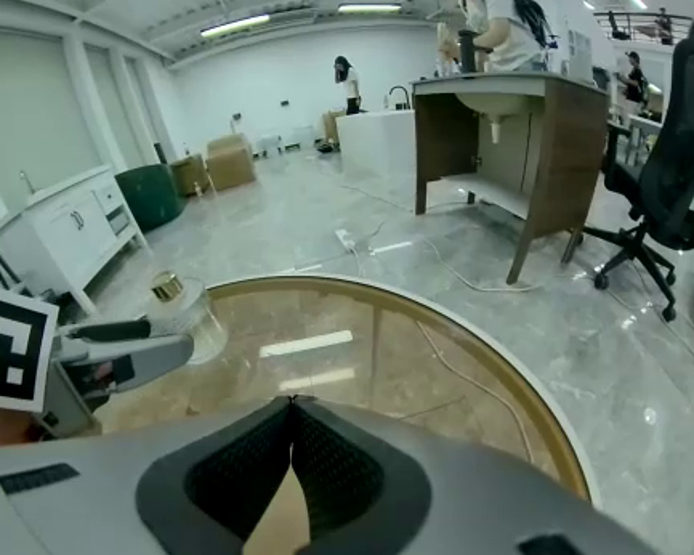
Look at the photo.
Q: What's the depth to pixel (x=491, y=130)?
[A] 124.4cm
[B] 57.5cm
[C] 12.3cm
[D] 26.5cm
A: [A]
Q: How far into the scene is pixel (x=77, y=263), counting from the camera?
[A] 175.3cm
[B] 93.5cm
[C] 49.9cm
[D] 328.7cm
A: [B]
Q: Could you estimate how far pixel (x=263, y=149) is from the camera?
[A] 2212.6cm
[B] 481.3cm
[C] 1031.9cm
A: [B]
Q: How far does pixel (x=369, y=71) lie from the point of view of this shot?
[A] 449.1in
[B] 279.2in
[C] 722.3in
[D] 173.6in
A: [D]
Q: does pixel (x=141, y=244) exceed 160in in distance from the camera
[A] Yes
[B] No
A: [B]
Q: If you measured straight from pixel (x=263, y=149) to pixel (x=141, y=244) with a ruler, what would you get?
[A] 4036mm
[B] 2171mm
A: [A]
